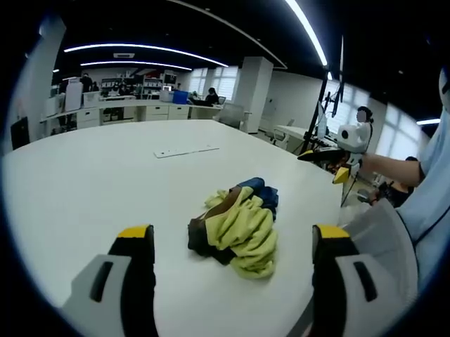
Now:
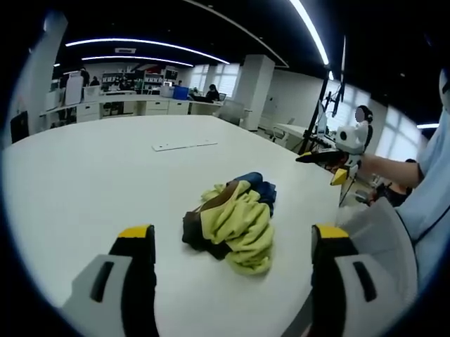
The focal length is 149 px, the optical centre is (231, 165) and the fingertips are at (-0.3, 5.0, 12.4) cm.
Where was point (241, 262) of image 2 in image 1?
[246, 267]
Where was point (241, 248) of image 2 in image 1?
[246, 254]
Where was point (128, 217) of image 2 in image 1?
[128, 219]
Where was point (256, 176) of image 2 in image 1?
[258, 181]
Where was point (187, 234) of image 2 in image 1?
[193, 241]
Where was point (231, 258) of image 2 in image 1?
[236, 263]
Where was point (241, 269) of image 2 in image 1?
[246, 274]
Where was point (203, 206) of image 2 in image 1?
[208, 213]
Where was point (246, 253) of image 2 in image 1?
[251, 258]
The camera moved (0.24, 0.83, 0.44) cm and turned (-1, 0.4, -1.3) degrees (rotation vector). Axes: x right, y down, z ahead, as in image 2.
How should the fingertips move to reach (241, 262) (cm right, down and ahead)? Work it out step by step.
In image 1: (246, 267)
Lens distortion: too large to triangulate
Depth ~ 18.7 cm
Right of the camera ~ 1.5 cm
Down from the camera ~ 14.4 cm
From the fingertips = (right, down, depth) - fingertips = (1.5, 14.4, 18.7) - (-0.3, 5.0, 12.4) = (1.8, 9.4, 6.3) cm
Between the fingers? no
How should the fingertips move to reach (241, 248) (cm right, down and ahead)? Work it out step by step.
In image 1: (246, 254)
Lens distortion: too large to triangulate
Depth ~ 18.5 cm
Right of the camera ~ 1.4 cm
Down from the camera ~ 11.7 cm
From the fingertips = (right, down, depth) - fingertips = (1.4, 11.7, 18.5) - (-0.3, 5.0, 12.4) = (1.7, 6.7, 6.1) cm
Between the fingers? no
